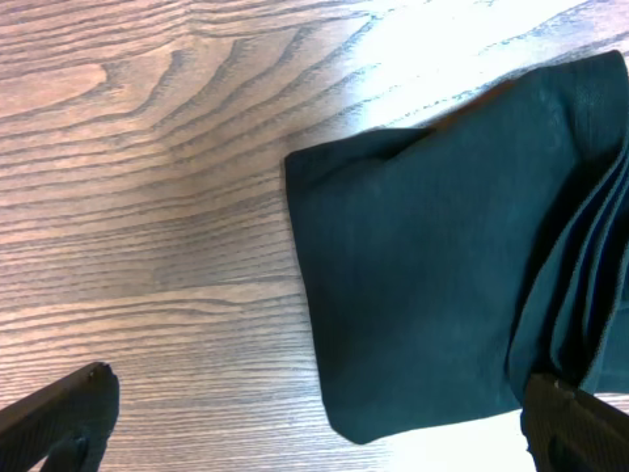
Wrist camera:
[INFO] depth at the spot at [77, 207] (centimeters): 23.1
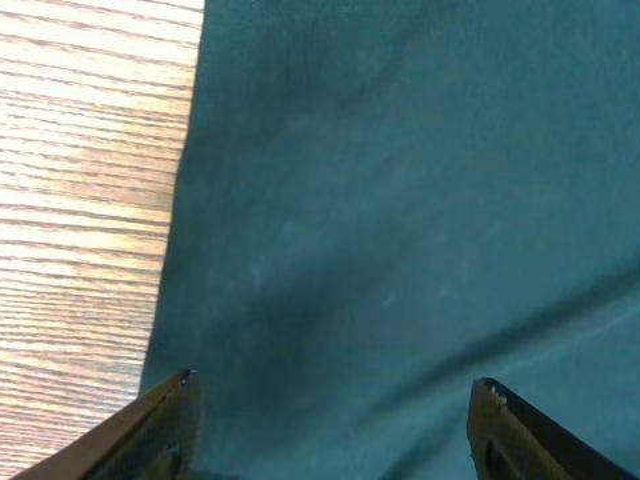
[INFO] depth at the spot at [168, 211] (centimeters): 18.5
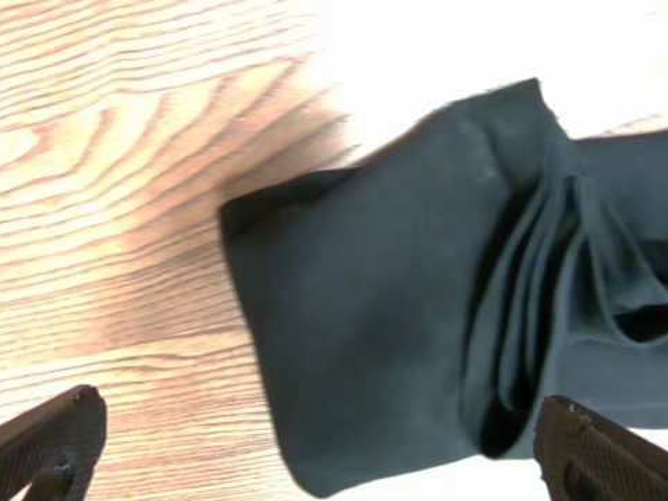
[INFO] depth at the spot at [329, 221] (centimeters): 20.2
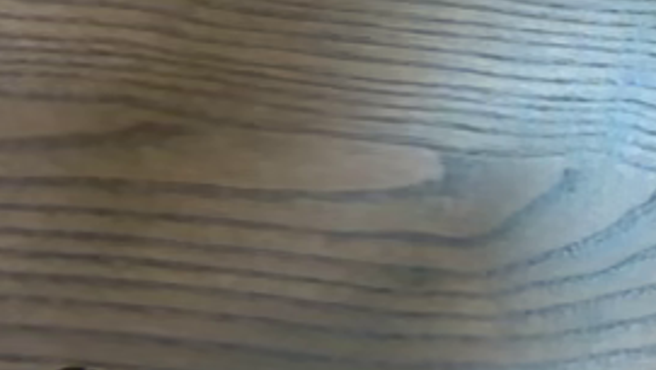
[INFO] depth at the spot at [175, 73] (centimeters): 23.4
